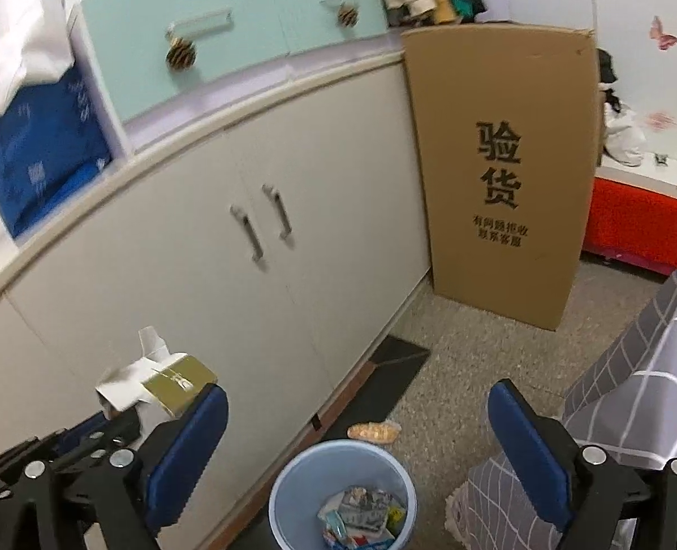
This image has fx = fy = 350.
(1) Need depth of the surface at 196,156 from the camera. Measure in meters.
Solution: 0.445 meters
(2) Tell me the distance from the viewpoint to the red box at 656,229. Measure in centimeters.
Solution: 78.2 centimeters
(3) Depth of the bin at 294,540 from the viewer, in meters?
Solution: 0.481 meters
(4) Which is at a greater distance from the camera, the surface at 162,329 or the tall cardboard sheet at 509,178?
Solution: the tall cardboard sheet at 509,178
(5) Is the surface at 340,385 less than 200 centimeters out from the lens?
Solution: yes
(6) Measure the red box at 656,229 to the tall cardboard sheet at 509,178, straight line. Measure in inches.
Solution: 25.2 inches
